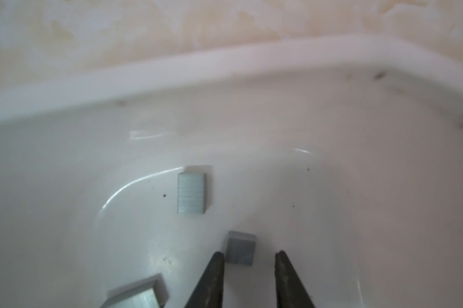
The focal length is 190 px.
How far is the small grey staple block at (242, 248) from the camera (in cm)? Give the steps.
Physical size ≈ 1.4 cm
Edge pixels: (227, 246), (254, 250)
Apparent size = √((254 - 227)² + (250 - 246)²) = 27 px
Distance from the camera = focal length × physical size / apparent size = 190 × 1.4 / 27 = 9.9 cm
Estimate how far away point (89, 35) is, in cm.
9.7
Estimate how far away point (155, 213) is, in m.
0.095
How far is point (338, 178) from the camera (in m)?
0.100
